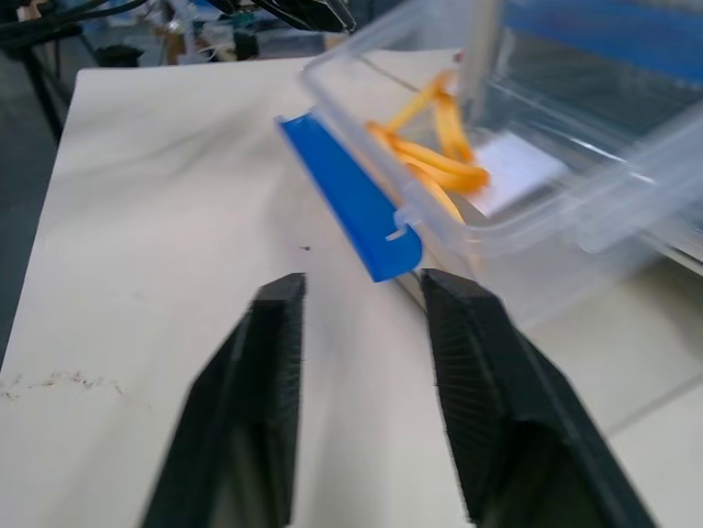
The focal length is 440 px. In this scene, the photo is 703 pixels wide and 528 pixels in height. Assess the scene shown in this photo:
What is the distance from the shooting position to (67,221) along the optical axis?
301mm

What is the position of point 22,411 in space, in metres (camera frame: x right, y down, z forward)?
(-0.142, 0.066, 0.188)

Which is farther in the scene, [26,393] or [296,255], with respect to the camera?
[296,255]

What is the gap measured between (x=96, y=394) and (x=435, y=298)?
0.18 meters

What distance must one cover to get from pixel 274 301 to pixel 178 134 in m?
0.39

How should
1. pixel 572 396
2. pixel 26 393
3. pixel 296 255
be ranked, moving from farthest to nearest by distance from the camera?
pixel 296 255 → pixel 26 393 → pixel 572 396

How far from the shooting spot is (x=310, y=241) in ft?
0.93

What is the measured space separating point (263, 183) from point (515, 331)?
29.9cm

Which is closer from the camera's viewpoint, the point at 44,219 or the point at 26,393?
the point at 26,393

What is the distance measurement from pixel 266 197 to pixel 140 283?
0.11 metres

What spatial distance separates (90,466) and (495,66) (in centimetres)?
36.3

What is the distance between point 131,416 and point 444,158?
0.20 metres

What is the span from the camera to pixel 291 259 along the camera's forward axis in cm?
26.8

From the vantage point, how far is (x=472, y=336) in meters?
0.07

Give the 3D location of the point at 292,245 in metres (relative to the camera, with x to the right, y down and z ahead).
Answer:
(-0.034, -0.011, 0.279)

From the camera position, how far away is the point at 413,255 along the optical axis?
0.17m

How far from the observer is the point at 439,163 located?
22.6 cm

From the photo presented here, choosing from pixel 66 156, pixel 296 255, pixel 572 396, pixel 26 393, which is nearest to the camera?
pixel 572 396

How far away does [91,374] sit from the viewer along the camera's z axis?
0.674 feet

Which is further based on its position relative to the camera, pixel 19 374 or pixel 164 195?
pixel 164 195

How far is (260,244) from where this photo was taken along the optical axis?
280mm

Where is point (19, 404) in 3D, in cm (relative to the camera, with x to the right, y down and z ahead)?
(-14.5, 6.3, 19.1)

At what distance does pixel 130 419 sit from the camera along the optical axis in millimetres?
190
